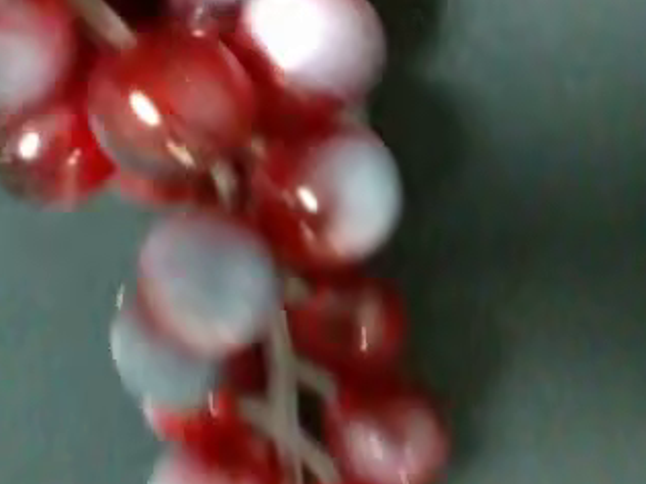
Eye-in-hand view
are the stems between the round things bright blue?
no, the stems are a pale beige or whitish colour.

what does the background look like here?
a plain grey-green surface

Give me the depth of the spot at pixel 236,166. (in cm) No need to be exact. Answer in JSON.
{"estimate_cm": 16}

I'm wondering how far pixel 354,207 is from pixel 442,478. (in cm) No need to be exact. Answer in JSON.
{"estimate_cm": 7}

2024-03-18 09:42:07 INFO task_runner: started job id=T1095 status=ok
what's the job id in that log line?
the job id is T1095.

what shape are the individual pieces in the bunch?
they're round, like little balls.

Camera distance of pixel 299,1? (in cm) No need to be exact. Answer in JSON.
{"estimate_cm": 15}

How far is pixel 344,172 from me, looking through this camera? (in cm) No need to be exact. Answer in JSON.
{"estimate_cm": 15}

